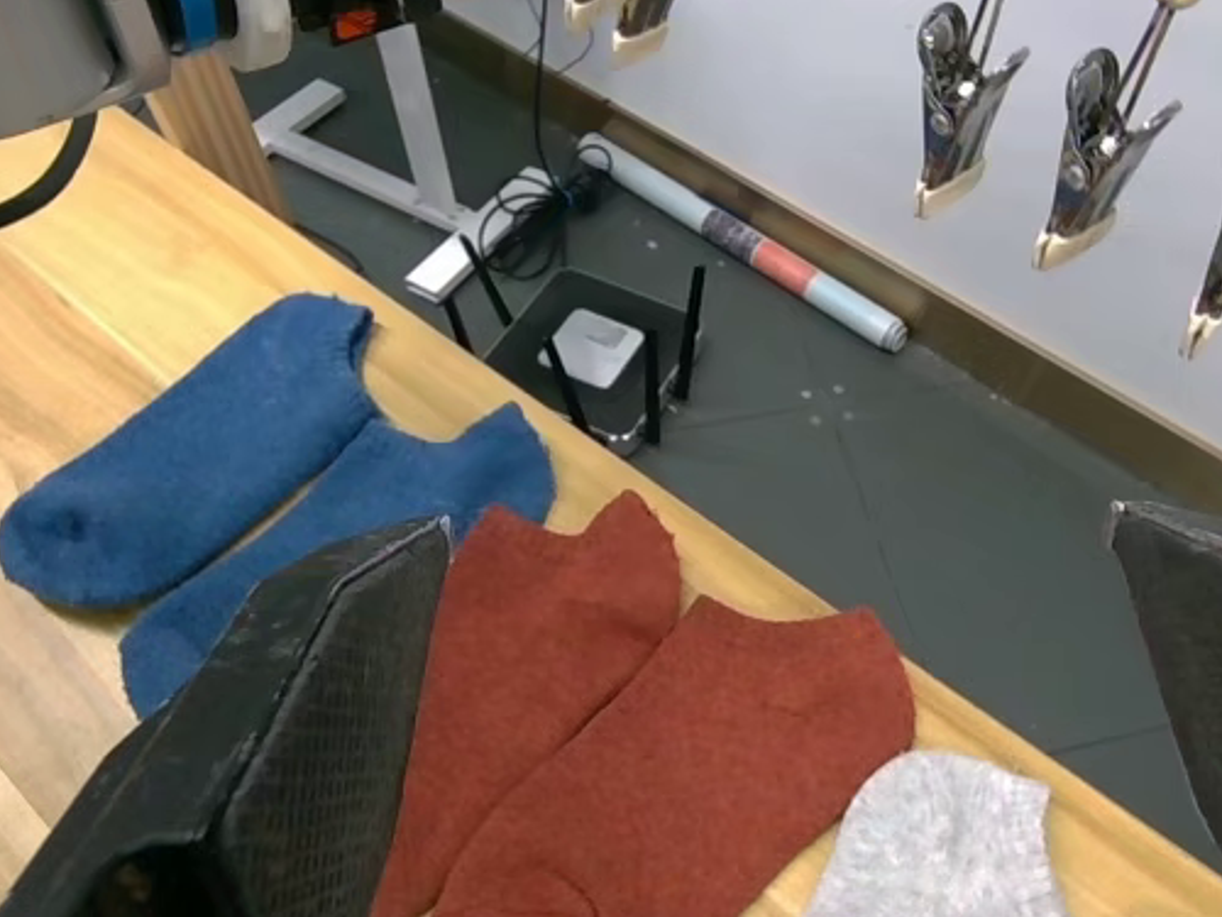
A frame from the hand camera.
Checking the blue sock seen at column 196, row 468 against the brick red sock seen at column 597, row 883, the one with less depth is the brick red sock.
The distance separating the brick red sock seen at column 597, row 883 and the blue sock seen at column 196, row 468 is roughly 9.4 in.
